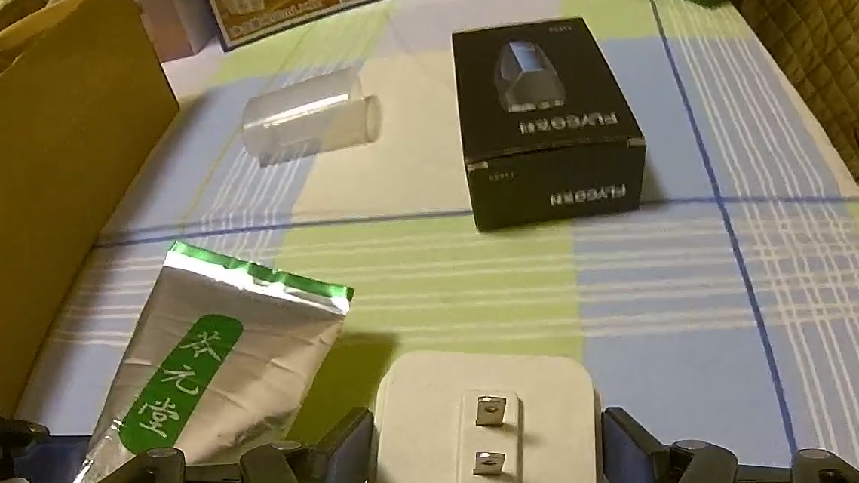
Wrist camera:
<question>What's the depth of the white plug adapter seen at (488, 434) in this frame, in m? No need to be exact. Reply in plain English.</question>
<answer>From where the picture was taken, the white plug adapter seen at (488, 434) is about 0.12m away.</answer>
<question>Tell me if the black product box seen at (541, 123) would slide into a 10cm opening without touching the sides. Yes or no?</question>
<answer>yes</answer>
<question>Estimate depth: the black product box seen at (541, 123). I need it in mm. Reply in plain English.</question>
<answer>The depth of the black product box seen at (541, 123) is 243mm.</answer>
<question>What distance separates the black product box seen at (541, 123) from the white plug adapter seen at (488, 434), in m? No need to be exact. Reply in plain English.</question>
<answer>The white plug adapter seen at (488, 434) lies at a distance from the black product box seen at (541, 123) of about 0.16m.</answer>
